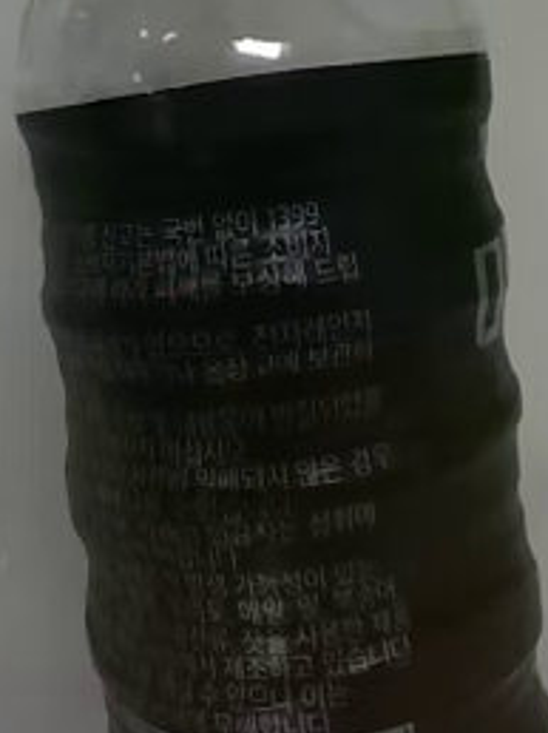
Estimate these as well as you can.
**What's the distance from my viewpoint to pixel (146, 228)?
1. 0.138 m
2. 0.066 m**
1. 0.138 m

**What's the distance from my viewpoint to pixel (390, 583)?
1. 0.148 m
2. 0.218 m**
1. 0.148 m

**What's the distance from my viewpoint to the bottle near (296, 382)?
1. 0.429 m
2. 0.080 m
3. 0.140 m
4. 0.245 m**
3. 0.140 m

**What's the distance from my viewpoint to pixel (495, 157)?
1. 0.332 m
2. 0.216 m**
2. 0.216 m

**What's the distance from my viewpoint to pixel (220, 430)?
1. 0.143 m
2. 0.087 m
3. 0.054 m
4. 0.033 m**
1. 0.143 m

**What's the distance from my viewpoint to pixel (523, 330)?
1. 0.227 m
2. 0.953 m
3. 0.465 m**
1. 0.227 m

